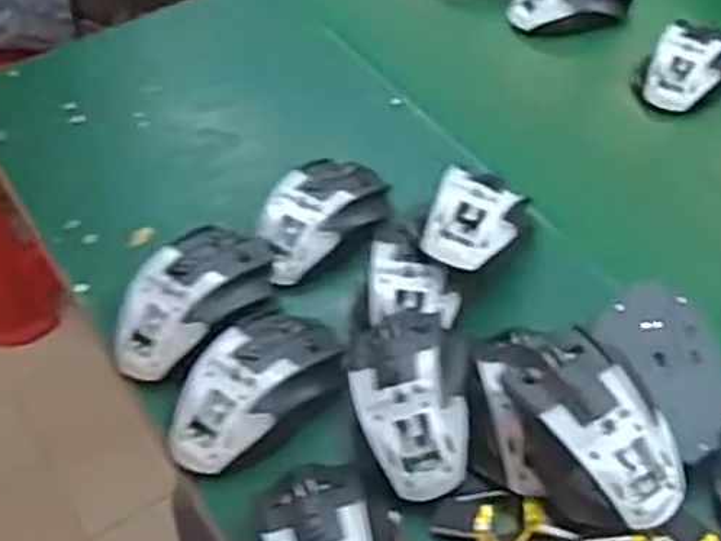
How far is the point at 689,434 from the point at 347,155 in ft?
1.211

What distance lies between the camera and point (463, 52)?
855 mm

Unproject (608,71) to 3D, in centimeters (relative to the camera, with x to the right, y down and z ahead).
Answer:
(22.1, -17.8, 82.0)

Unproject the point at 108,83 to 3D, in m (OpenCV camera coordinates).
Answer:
(-0.218, -0.165, 0.868)

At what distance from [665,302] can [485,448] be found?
0.467ft

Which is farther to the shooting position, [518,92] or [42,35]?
[42,35]

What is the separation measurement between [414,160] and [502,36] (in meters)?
0.199

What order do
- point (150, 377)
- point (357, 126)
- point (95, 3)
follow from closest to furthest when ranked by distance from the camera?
point (150, 377), point (357, 126), point (95, 3)

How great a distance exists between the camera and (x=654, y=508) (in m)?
0.484

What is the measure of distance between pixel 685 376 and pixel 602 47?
41.8cm

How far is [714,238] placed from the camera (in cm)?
68.7

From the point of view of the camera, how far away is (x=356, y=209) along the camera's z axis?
686 millimetres

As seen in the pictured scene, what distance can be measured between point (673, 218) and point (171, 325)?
1.233ft

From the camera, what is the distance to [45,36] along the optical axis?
1395mm

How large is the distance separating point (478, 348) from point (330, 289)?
0.138 m

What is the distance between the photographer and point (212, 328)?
0.623 metres

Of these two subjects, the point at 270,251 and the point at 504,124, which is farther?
the point at 504,124

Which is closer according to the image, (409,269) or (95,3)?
(409,269)

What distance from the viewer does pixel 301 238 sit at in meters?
0.659

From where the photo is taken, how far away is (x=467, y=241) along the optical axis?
1.987 ft

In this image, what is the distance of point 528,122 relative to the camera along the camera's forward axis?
80.5cm

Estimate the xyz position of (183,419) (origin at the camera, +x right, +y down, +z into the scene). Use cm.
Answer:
(-10.2, 8.8, 57.6)

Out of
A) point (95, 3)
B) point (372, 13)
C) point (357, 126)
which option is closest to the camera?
point (357, 126)
